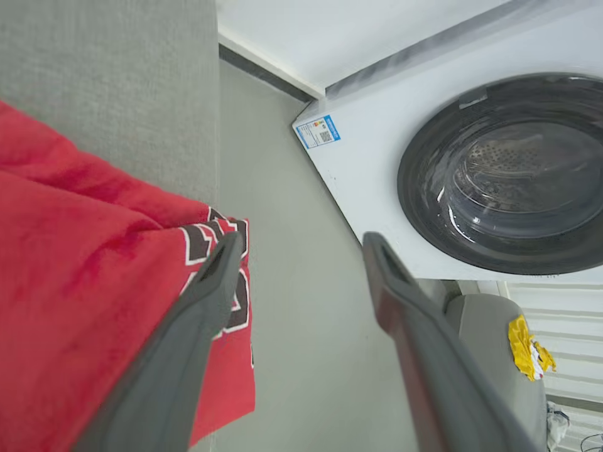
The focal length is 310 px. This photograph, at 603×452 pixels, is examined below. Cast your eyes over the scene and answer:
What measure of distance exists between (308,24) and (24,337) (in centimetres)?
64.3

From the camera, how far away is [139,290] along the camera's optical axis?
0.168 meters

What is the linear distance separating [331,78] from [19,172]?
711 mm

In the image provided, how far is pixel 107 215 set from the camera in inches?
6.29

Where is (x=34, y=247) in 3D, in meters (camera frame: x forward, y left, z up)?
(0.137, 0.123, -0.010)

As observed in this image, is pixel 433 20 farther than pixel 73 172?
Yes

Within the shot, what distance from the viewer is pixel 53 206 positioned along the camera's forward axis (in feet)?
0.466

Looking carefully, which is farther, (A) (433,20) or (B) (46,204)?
(A) (433,20)

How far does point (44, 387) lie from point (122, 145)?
0.423 ft

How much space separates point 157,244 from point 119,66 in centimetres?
10.6

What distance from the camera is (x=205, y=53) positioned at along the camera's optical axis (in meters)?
0.236

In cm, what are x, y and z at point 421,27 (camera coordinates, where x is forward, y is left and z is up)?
(58.7, -23.1, 38.4)

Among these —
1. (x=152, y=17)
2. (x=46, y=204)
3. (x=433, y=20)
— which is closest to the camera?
(x=46, y=204)

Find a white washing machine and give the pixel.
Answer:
(537, 170)

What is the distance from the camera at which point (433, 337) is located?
0.237ft

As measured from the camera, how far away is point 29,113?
13.7 centimetres

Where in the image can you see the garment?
(22,263)

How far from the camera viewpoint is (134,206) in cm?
17.5

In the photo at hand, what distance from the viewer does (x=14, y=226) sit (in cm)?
13.2
